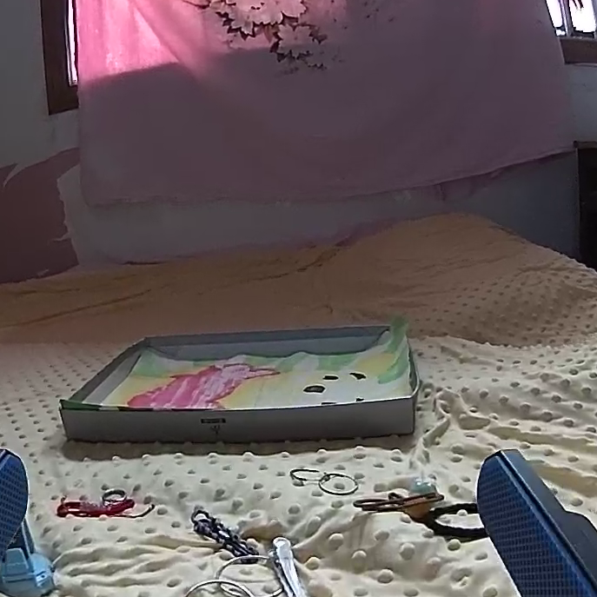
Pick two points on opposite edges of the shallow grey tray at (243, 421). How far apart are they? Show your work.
Real size ≈ 37.1 cm
Edge pixels: (67, 397), (417, 378)
Size in the image = √((417 − 67)² + (397 − 378)²) = 351 px
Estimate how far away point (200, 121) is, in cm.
135.1
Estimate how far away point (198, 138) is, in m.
1.36
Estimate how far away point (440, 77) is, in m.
1.21
